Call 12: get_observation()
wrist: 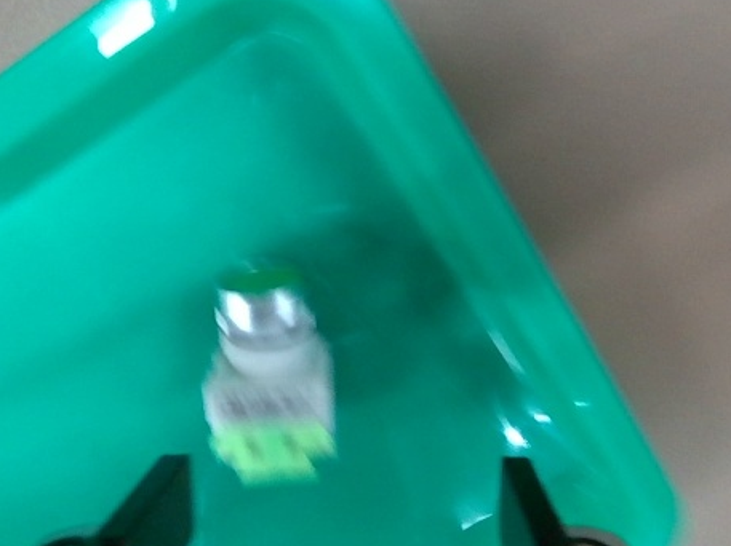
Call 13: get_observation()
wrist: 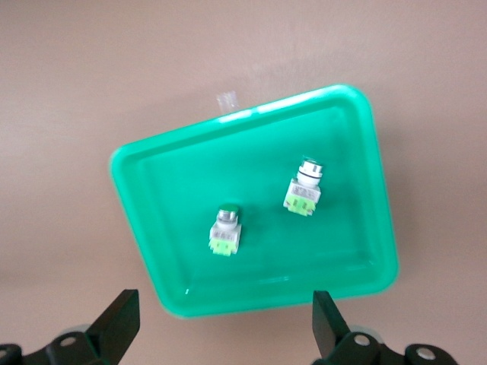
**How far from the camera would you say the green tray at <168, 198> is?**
about 428 millimeters

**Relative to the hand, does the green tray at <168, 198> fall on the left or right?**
left

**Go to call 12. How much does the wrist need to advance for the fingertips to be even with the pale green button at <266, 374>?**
about 27 millimeters

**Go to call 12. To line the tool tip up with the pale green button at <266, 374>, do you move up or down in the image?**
up

